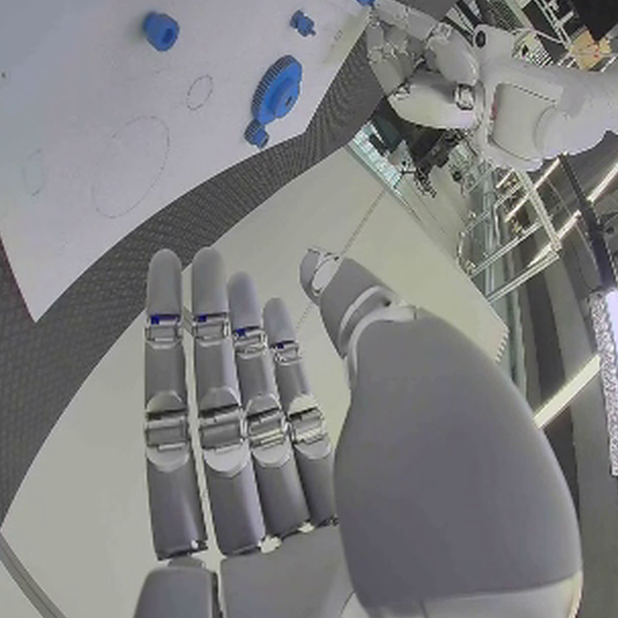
Query: Find which of pixel (x=578, y=490) and pixel (x=186, y=176) lies farther from the camera.
Result: pixel (x=578, y=490)
Query: Distance of pixel (x=327, y=194) from the lens (mm)?
Result: 1450
Query: So how much further back is pixel (x=217, y=180) than pixel (x=170, y=188), then (mm)?
Result: 76
Query: Depth estimate for pixel (x=156, y=227), please. Answer in mm.
Result: 256
Query: Depth reading at pixel (x=343, y=200) (mm)?
Result: 1470
Query: In three-dimensional space, how far apart are pixel (x=156, y=227) and pixel (x=578, y=490) (mm)?
Result: 2819
